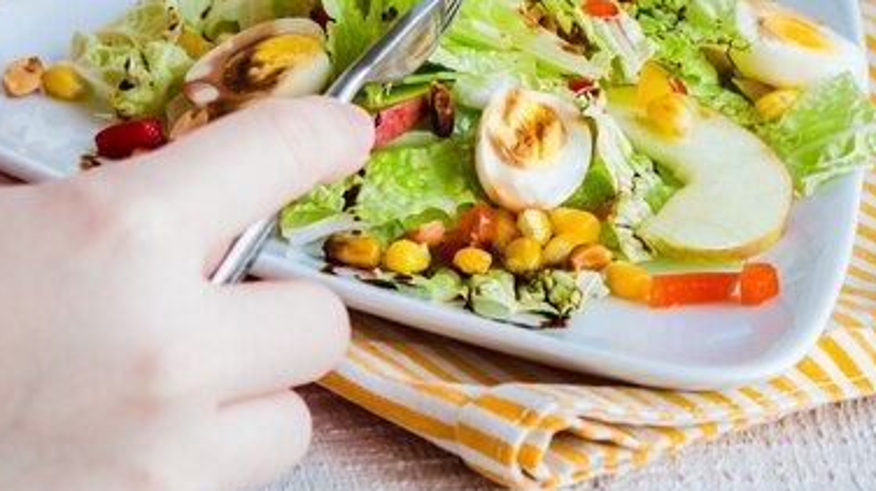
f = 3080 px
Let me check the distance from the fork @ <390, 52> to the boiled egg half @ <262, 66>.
approximately 0.042 metres

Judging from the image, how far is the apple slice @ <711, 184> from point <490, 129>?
approximately 0.050 metres

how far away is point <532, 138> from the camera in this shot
approximately 0.665 metres

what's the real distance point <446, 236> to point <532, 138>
approximately 0.029 metres

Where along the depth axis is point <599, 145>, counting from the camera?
approximately 0.665 metres

